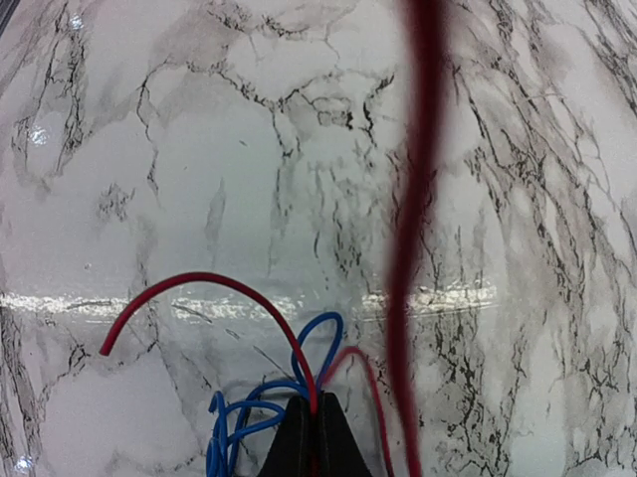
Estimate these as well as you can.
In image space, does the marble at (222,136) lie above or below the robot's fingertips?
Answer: The marble at (222,136) appears above the robot's fingertips in the photo.
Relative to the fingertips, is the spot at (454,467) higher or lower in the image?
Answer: The spot at (454,467) is lower in the image.
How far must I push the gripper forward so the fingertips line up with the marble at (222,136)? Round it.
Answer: Counting only the direction the gripper points, the marble at (222,136) is ahead of the jaw tips by 0.06m.
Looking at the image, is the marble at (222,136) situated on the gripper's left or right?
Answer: To reach the marble at (222,136), the hand has to go left.
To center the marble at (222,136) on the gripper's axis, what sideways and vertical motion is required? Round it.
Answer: The alignment correction needed for the marble at (222,136) in the gripper's frame is 0.03m to the left and 0.07m up.
